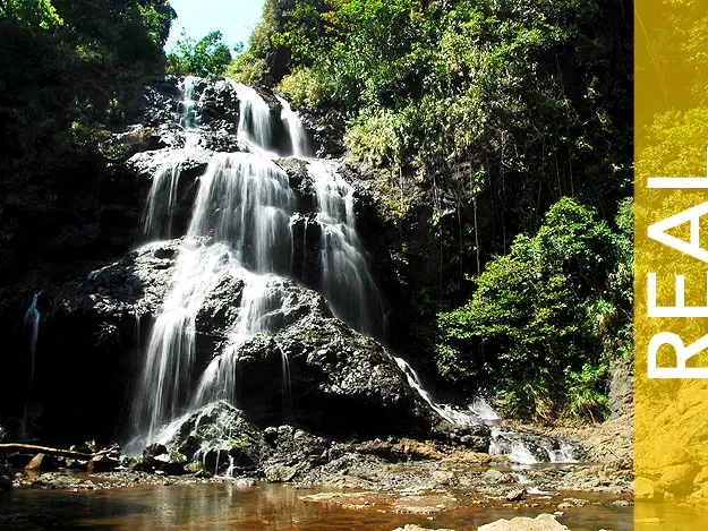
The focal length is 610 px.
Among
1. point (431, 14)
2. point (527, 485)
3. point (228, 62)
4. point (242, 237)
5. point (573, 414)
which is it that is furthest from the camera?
point (228, 62)

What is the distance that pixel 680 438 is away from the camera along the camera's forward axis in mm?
7142

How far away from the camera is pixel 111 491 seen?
292 inches

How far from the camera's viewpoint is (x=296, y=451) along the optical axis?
31.4ft

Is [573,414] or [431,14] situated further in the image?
[431,14]

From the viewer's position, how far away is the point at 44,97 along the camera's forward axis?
17.5 m

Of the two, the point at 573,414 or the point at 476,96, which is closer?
the point at 573,414

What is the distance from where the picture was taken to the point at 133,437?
442 inches

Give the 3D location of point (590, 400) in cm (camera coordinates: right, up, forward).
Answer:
(476, -271, 1227)

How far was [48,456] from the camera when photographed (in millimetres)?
8999

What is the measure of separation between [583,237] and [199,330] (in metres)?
8.61

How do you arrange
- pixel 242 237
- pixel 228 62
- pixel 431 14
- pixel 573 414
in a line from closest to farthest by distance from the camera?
pixel 573 414
pixel 242 237
pixel 431 14
pixel 228 62

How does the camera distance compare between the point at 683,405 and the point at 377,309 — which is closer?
the point at 683,405

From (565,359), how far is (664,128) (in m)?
6.02

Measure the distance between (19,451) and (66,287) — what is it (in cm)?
403

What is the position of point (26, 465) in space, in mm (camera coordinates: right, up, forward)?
(-4770, -2921, 8987)

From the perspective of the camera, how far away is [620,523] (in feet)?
18.0

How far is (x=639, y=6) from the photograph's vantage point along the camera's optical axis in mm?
16674

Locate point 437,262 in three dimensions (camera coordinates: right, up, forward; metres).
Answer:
(2.21, 0.09, 16.12)

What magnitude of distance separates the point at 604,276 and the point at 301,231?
7017mm

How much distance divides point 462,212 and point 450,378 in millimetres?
4583

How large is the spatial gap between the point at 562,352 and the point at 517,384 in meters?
1.21

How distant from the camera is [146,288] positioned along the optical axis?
13069 millimetres
